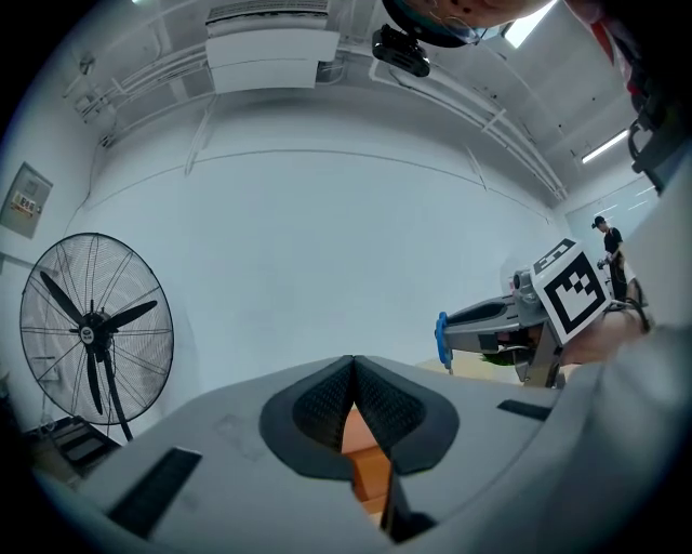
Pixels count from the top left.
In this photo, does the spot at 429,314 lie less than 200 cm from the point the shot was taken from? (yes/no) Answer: Yes
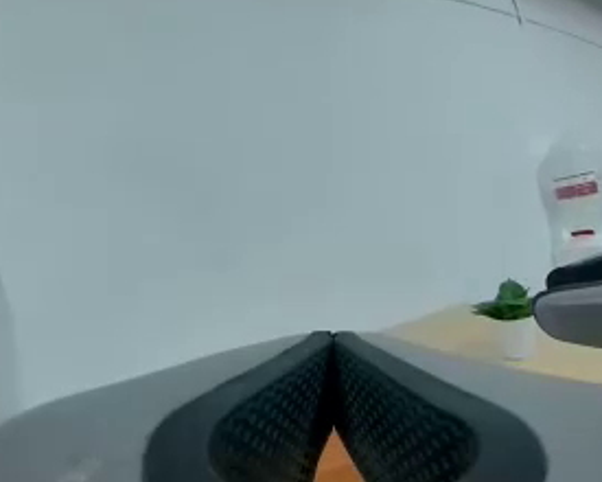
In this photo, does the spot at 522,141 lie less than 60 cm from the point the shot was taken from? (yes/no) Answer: No
